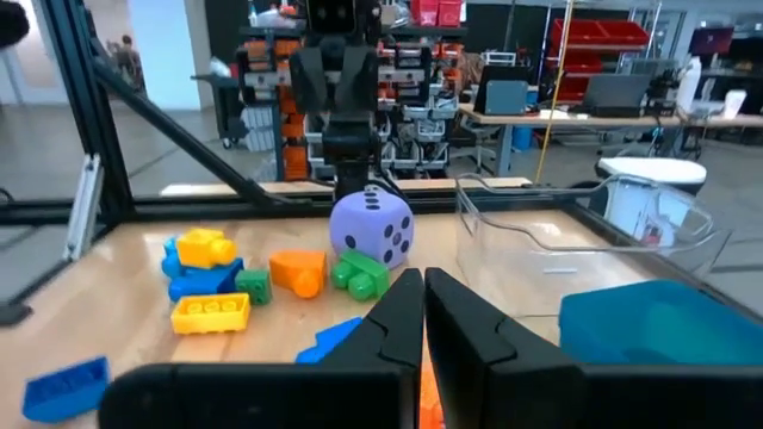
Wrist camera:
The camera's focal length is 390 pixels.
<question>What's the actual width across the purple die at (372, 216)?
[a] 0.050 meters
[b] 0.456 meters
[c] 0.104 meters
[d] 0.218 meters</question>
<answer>[c] 0.104 meters</answer>
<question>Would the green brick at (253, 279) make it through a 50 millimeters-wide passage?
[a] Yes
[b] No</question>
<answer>[a] Yes</answer>
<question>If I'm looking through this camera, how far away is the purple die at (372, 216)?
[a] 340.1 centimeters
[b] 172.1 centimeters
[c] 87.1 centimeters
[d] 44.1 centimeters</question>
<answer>[d] 44.1 centimeters</answer>
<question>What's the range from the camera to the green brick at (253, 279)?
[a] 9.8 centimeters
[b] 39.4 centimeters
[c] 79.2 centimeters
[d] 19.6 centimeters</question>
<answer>[b] 39.4 centimeters</answer>
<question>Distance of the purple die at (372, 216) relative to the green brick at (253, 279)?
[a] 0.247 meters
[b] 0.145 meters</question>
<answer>[b] 0.145 meters</answer>
